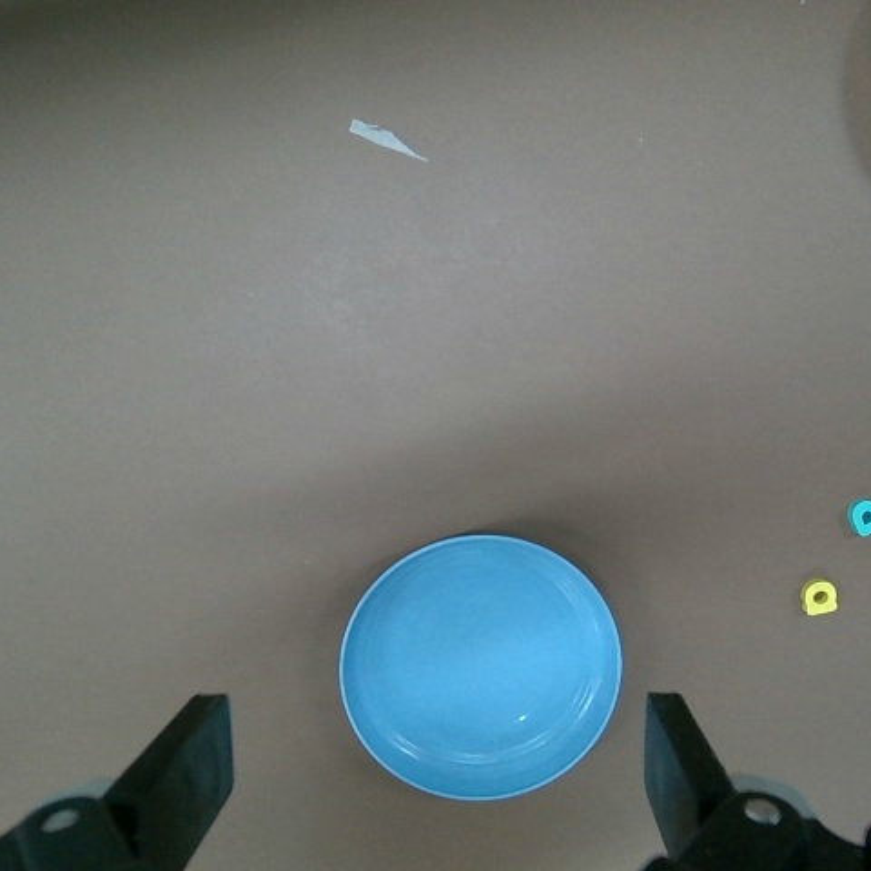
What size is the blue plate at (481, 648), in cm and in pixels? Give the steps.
True size ≈ 19.6 cm
Edge pixels: (342, 667), (621, 667)
Size in pixels = 621 - 342 = 279 px
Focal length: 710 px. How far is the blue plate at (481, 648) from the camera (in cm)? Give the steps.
Depth = focal length × true size / size in pixels = 710 × 19.6 / 279 = 49.9 cm
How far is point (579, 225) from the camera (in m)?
0.479
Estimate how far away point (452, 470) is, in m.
0.496
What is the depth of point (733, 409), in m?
0.503
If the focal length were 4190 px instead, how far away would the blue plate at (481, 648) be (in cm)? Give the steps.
Depth = focal length × true size / size in pixels = 4190 × 19.6 / 279 = 294.4 cm
